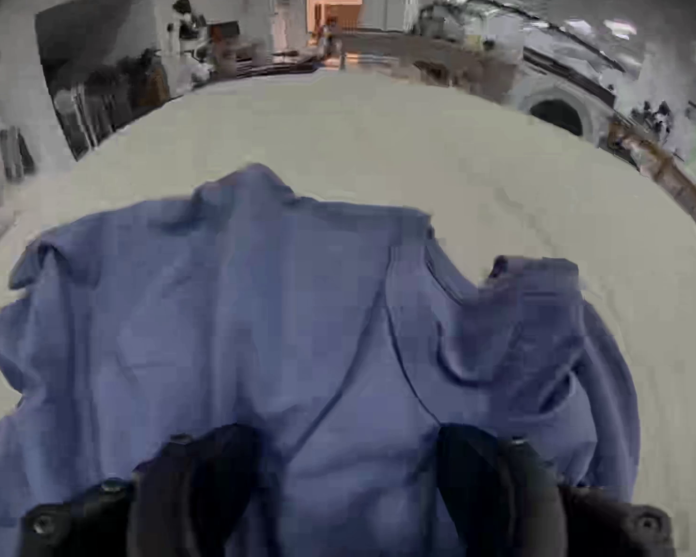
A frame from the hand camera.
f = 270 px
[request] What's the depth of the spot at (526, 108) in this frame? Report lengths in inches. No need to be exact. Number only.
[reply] 39
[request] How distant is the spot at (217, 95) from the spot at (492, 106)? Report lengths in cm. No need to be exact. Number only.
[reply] 68
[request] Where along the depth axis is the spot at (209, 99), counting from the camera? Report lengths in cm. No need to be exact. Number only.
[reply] 42
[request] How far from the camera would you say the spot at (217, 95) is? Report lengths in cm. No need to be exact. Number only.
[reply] 45
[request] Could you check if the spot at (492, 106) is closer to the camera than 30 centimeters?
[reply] no
